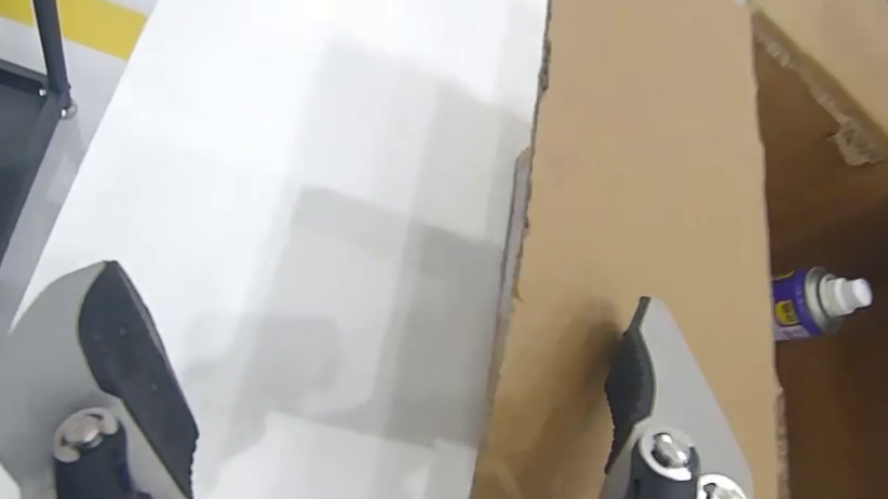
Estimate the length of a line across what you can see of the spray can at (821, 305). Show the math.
True size ≈ 4.0 cm
Opposite edges: (816, 268), (825, 332)
Apparent size = √((825 - 816)² + (332 - 268)²) = 65 px
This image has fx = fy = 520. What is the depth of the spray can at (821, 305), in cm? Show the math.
Distance = focal length · true size / apparent size = 520 · 4.0 / 65 = 32.0 cm
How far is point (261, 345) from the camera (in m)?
0.254
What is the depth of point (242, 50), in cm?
28.5
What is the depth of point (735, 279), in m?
0.156
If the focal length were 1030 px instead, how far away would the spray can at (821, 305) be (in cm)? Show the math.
Distance = focal length · true size / apparent size = 1030 · 4.0 / 65 = 63.4 cm
